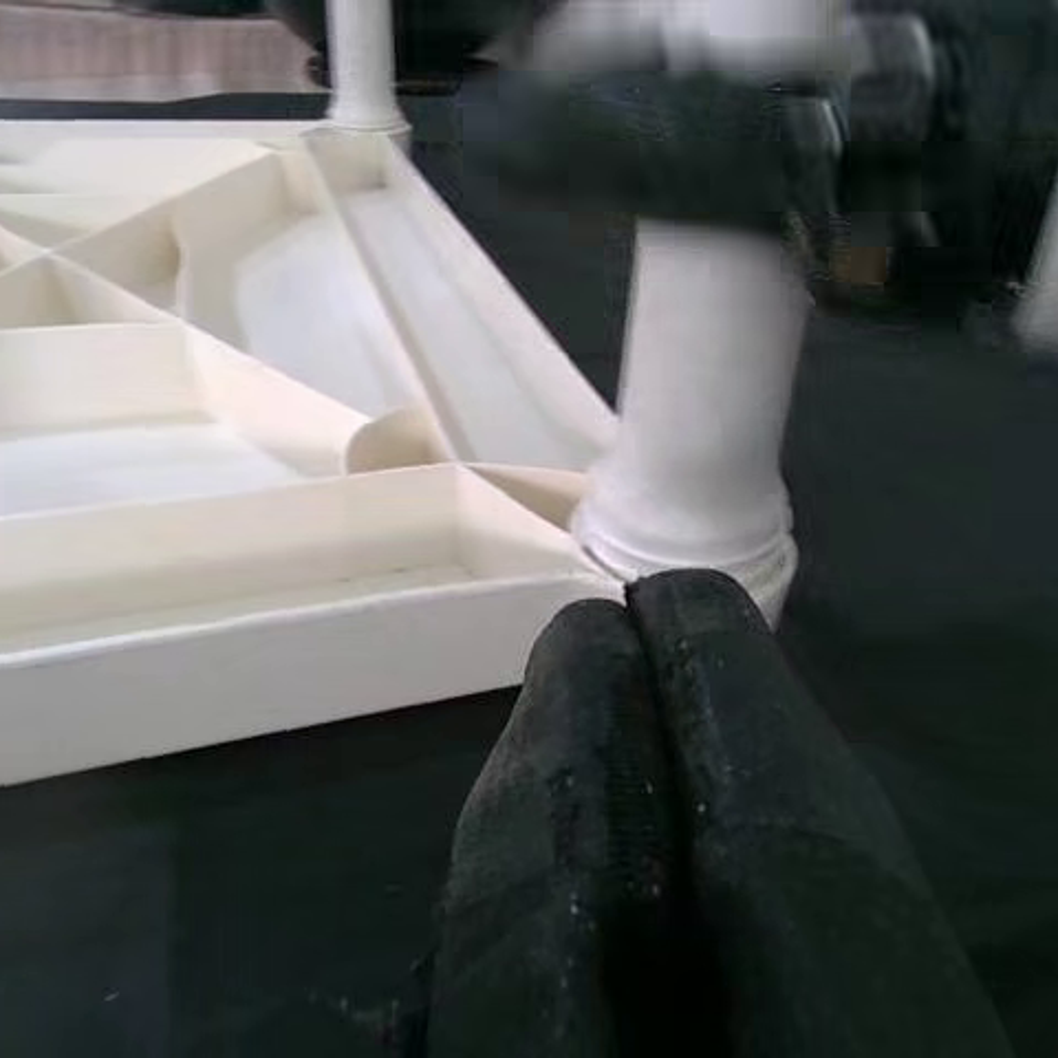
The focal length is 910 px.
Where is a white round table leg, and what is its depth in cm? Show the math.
Position in the image: (360, 65)
Endpoints: (330, 74), (394, 73)
Span in pixels = sqrt((394 - 330)**2 + (74 - 73)**2) = 64 px
Physical span ~ 3.9 cm
Depth = focal length * physical span / span in pixels = 910 * 3.9 / 64 = 55.5 cm
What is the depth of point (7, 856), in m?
0.173
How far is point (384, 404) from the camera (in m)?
0.319
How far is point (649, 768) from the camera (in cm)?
6.7
